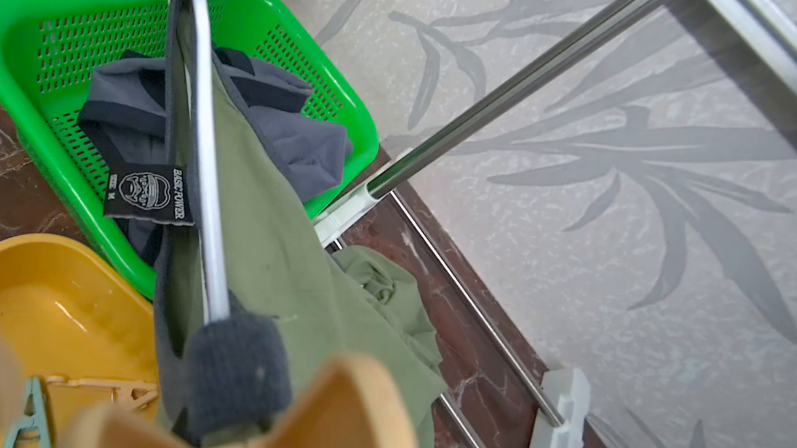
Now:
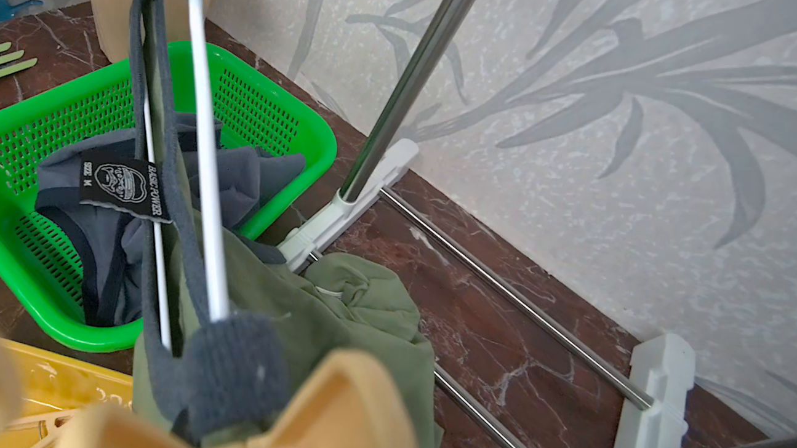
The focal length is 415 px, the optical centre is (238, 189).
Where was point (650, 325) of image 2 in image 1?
[555, 357]
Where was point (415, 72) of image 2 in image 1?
[501, 100]
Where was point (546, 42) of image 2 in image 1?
[567, 102]
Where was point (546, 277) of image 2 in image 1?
[494, 302]
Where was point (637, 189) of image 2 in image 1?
[590, 248]
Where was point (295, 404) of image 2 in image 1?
on the gripper
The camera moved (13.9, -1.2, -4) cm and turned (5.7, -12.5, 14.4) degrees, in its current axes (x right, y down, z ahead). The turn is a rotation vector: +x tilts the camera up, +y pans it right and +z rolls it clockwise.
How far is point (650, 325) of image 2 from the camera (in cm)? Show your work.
In image 1: (555, 357)
Lens distortion: small, but non-square pixels can throw off triangulation
Estimated depth ≈ 53.8 cm
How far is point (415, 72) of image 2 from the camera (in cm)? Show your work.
In image 1: (501, 100)
Lens distortion: small, but non-square pixels can throw off triangulation
Estimated depth ≈ 37.0 cm
